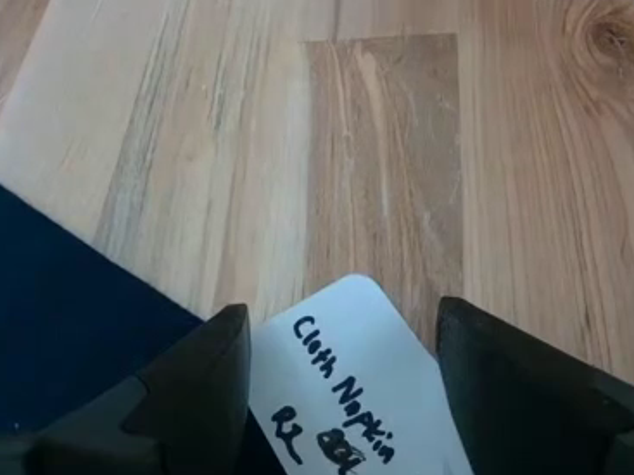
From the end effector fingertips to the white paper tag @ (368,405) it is 1.6 centimeters.
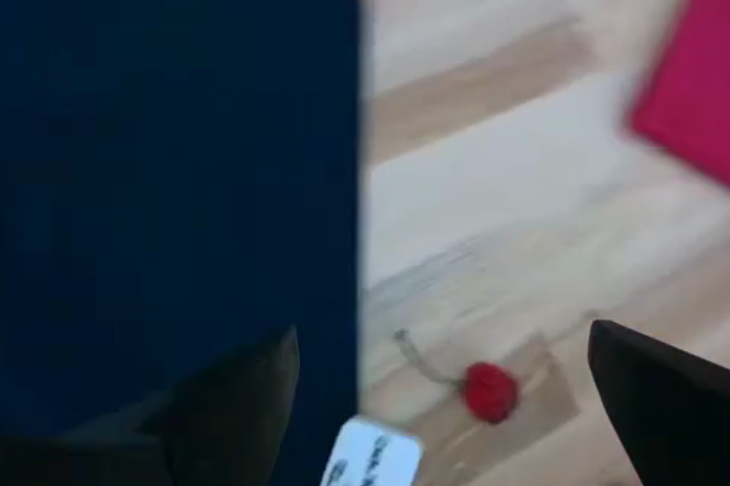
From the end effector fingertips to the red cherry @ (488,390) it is 7.6 centimeters.
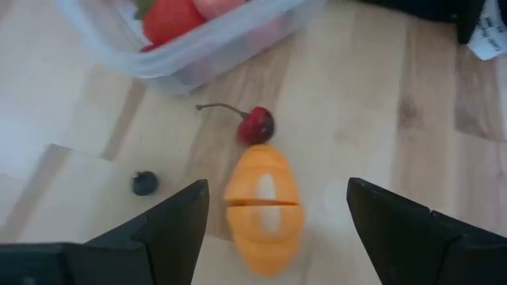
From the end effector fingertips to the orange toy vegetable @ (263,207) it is 2.2 centimeters.
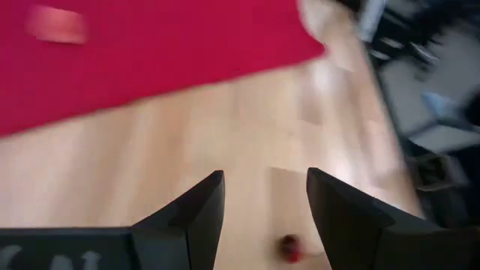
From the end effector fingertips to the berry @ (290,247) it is 13.8 centimeters.
